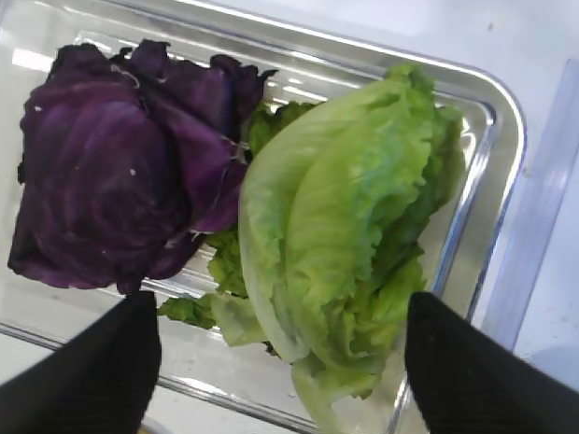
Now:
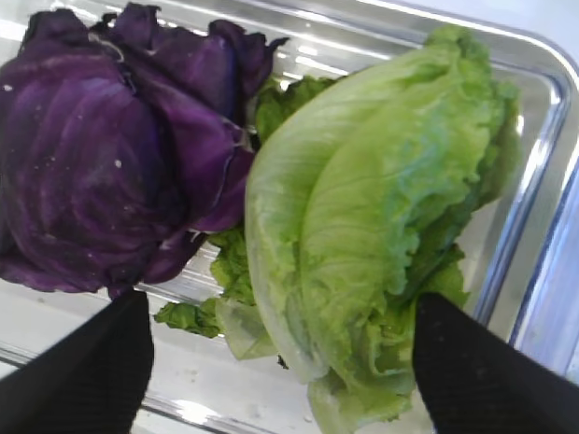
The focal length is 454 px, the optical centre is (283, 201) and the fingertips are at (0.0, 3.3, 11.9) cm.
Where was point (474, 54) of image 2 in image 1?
[420, 85]
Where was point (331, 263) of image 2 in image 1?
[311, 255]
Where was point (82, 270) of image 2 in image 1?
[95, 266]
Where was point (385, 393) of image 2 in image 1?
[358, 372]
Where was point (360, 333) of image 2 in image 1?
[337, 320]
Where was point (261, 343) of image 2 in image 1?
[252, 331]
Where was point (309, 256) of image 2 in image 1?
[293, 250]
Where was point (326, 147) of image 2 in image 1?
[306, 158]
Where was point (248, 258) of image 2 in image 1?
[241, 254]
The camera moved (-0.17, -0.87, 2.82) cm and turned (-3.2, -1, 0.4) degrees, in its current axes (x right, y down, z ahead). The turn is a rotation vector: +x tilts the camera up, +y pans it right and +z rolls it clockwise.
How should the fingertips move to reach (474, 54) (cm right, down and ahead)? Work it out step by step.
Same point in image 1: (420, 85)
Lens distortion: small
Corrected for the turn = (420, 85) rotated by (3.2, 1, -0.4) degrees = (430, 56)
Parallax in x = 430 - 474 = -44 px
Pixels from centre = 430 - 283 = 147 px
Depth = (focal length * move right - pixels from centre * move ahead) / parallax = (454 * (-0.17) - 147 * 2.82) / (-44) = (-77.18 - 414.54) / (-44) = -491.72 / (-44) = 11.2 cm
Right of the camera = (x - centre x) * depth / focal length = (474 - 283) * 11.2 / 454 = 4.7 cm
Down from the camera = (y - centre y) * depth / focal length = (54 - 201) * 11.2 / 454 = -3.6 cm
From the fingertips = (right, down, depth) - fingertips = (4.7, -3.6, 11.2) - (0.0, 3.3, 11.9) = (4.7, -6.9, -0.7) cm
If I closed now, would that point be between the fingertips? no
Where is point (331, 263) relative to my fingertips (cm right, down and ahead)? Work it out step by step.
Same point in image 1: (311, 255)
Lens distortion: small
Corrected for the turn = (311, 255) rotated by (3.2, 1, -0.4) degrees = (319, 229)
Parallax in y = 229 - 263 = -34 px
Pixels from centre = 229 - 201 = 28 px
Depth = (focal length * move down - pixels from centre * move ahead) / parallax = (454 * (-0.87) - 28 * 2.82) / (-34) = (-394.98 - 78.96) / (-34) = -473.94 / (-34) = 13.9 cm
Right of the camera = (x - centre x) * depth / focal length = (331 - 283) * 13.9 / 454 = 1.5 cm
Down from the camera = (y - centre y) * depth / focal length = (263 - 201) * 13.9 / 454 = 1.9 cm
From the fingertips = (right, down, depth) - fingertips = (1.5, 1.9, 13.9) - (0.0, 3.3, 11.9) = (1.5, -1.4, 2.0) cm
If I closed now, would that point be between the fingertips? no
